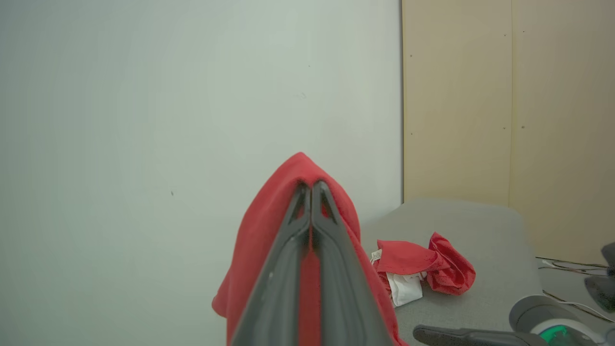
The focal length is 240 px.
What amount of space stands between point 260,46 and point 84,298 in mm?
637

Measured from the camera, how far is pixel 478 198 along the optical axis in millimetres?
1037

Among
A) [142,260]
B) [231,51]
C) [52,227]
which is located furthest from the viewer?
[231,51]

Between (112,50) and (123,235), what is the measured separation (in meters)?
0.31

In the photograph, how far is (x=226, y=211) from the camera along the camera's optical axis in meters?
0.55

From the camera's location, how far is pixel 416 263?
472 mm

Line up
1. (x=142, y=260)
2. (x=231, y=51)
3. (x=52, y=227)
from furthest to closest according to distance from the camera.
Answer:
(x=231, y=51)
(x=142, y=260)
(x=52, y=227)

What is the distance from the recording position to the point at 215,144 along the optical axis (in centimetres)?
52.5

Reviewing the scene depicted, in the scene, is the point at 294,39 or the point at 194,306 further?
the point at 294,39

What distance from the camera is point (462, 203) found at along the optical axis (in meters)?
1.08

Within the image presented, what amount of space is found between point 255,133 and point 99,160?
0.33 metres

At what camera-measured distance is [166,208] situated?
17.66 inches

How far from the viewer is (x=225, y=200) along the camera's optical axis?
55.0 centimetres

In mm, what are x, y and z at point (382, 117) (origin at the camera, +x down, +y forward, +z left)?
(-333, 1156, -367)

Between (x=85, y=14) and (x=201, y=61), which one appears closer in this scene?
(x=85, y=14)

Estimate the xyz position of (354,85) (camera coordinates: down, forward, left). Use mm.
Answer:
(-401, 950, -189)

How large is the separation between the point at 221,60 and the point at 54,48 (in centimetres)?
28.9

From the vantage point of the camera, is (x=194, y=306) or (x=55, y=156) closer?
(x=55, y=156)

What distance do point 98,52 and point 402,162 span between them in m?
1.22

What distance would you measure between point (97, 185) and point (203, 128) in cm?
21.7

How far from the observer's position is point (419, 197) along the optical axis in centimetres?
119.4

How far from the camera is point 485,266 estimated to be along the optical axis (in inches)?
22.24

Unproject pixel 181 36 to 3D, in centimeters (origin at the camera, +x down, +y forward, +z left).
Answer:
(-29.9, 46.1, 25.4)
